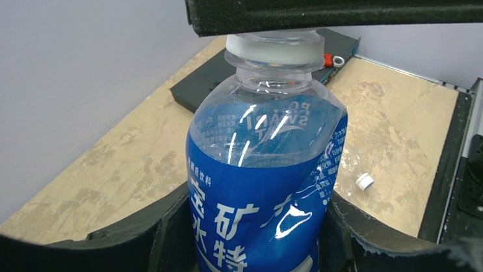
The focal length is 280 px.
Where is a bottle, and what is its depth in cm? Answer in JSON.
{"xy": [265, 138], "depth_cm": 8.3}
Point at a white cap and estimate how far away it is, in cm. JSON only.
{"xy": [365, 181], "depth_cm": 53.0}
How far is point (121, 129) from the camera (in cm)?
67.9
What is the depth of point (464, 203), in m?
0.529
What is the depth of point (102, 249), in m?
0.055
